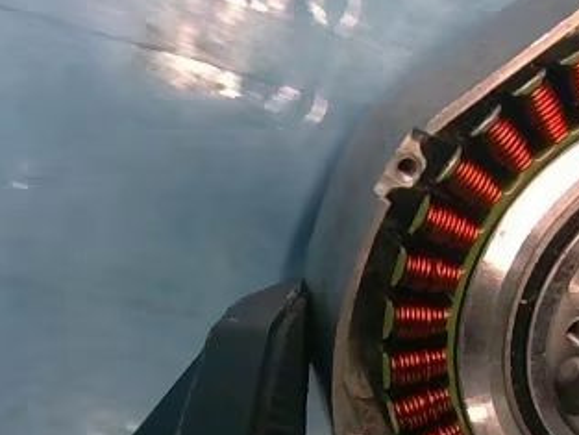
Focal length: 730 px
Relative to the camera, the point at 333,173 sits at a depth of 109 mm.
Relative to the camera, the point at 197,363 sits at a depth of 79 mm.
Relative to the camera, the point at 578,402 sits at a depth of 97 mm.
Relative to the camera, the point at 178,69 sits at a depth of 108 mm.
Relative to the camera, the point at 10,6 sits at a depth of 102 mm.
